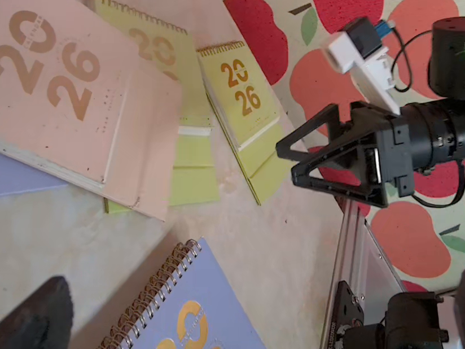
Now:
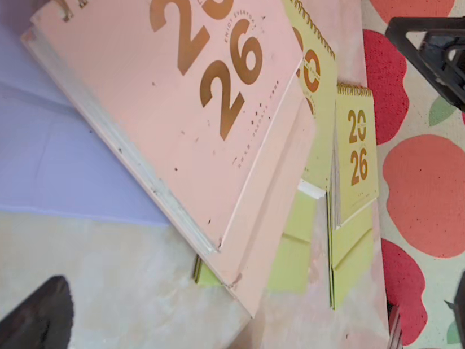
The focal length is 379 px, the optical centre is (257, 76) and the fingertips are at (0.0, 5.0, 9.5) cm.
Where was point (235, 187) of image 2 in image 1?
[104, 144]
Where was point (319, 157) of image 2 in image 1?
[194, 106]
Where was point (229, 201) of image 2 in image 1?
[103, 153]
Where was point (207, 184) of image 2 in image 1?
[78, 149]
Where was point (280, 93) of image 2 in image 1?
[126, 77]
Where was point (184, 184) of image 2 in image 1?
[57, 154]
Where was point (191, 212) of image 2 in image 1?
[71, 168]
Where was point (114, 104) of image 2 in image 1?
out of view
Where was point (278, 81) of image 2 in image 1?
[120, 69]
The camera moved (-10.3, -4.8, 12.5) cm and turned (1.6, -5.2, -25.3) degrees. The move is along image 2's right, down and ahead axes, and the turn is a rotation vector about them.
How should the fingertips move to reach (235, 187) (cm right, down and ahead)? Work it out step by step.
In image 1: (104, 144)
Lens distortion: small
With the camera's turn undone = (104, 144) rotated by (-1.6, 5.2, 25.3) degrees = (125, 90)
Parallax in x = 125 − 235 = -110 px
Pixels from centre = 125 − 257 = -132 px
Depth = (focal length × move right − pixels from centre × move ahead) / parallax = (379 × (-10.3) − (-132) × 12.5) / (-110) = (-3903.7 − (-1650)) / (-110) = -2253.7 / (-110) = 20.5 cm
Right of the camera ≈ -1.2 cm
Down from the camera ≈ 5.6 cm
Offset = (right, down, depth) − fingertips = (-1.2, 5.6, 20.5) − (0.0, 5.0, 9.5) = (-1.2, 0.6, 11.0) cm
Between the fingers? no
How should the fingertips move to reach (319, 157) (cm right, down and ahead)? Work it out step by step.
In image 1: (194, 106)
Lens distortion: small
With the camera's turn undone = (194, 106) rotated by (-1.6, 5.2, 25.3) degrees = (219, 94)
Parallax in x = 219 − 319 = -100 px
Pixels from centre = 219 − 257 = -38 px
Depth = (focal length × move right − pixels from centre × move ahead) / parallax = (379 × (-10.3) − (-38) × 12.5) / (-100) = (-3903.7 − (-475)) / (-100) = -3428.7 / (-100) = 34.3 cm
Right of the camera ≈ 5.6 cm
Down from the camera ≈ 6.8 cm
Offset = (right, down, depth) − fingertips = (5.6, 6.8, 34.3) − (0.0, 5.0, 9.5) = (5.6, 1.8, 24.8) cm
Between the fingers? no
